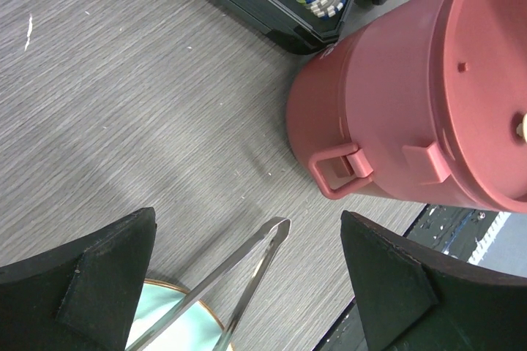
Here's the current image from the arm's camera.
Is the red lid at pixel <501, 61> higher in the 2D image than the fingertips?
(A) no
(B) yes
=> (B)
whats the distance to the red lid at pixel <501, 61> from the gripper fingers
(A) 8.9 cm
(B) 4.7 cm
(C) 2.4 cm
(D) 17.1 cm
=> (D)
